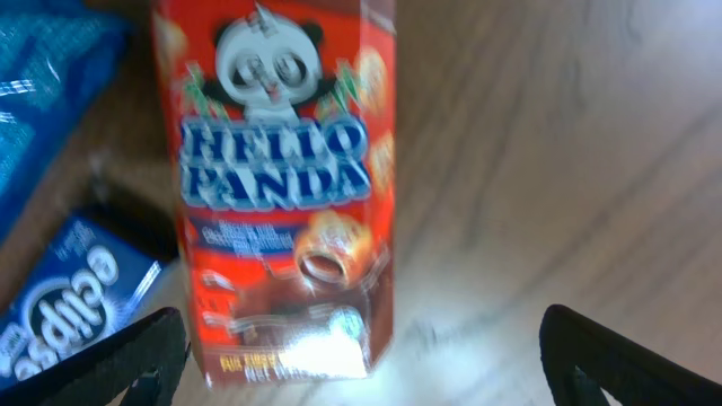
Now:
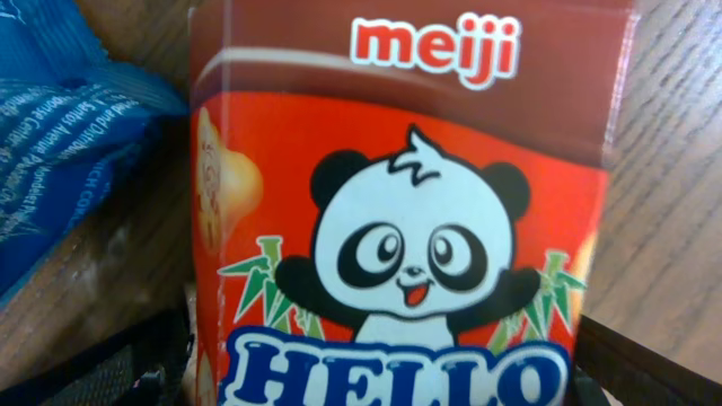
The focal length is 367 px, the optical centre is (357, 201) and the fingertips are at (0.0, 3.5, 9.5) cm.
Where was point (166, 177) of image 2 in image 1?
[132, 85]
